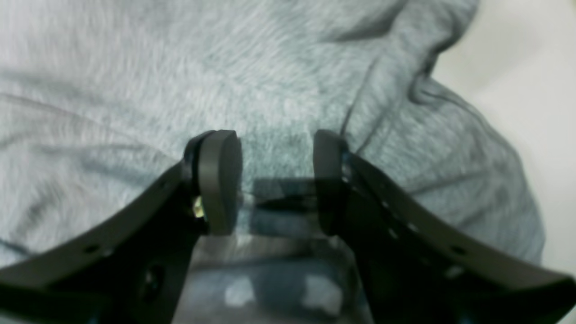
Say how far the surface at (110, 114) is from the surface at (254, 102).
69 mm.

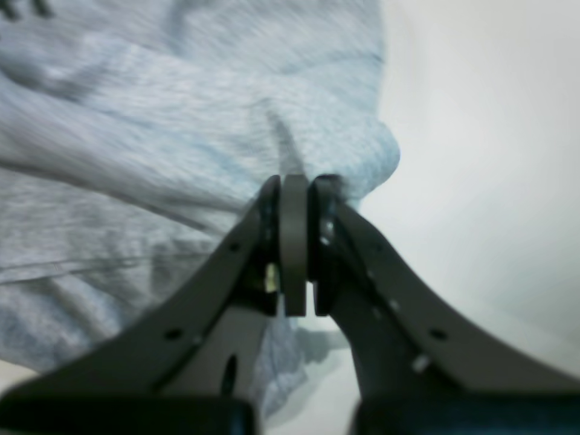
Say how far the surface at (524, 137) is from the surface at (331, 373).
232 mm.

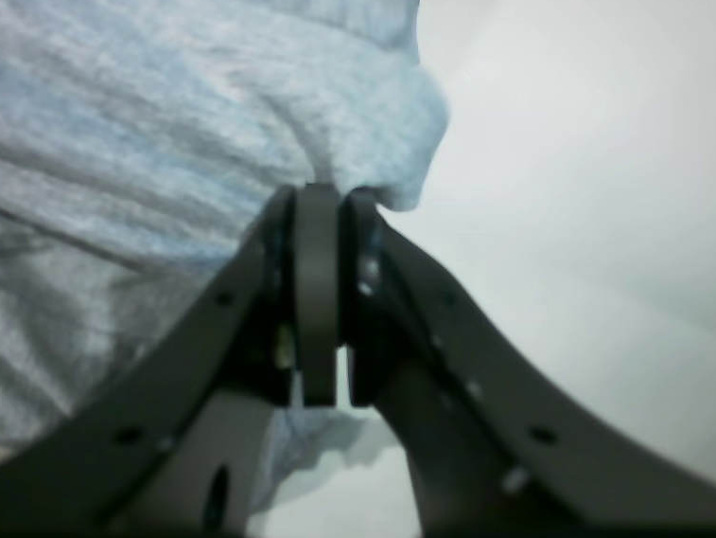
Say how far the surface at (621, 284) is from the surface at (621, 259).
14 mm.

